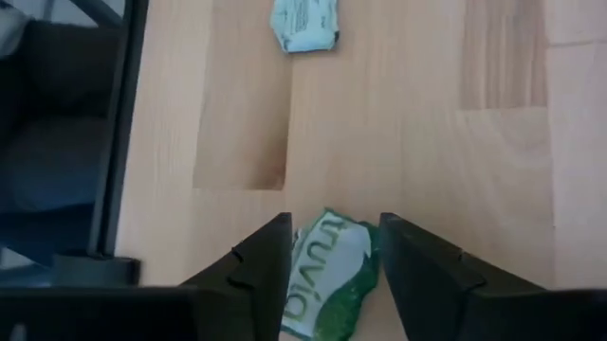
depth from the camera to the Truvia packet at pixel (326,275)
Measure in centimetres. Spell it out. twelve centimetres
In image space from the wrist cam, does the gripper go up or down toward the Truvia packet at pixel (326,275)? down
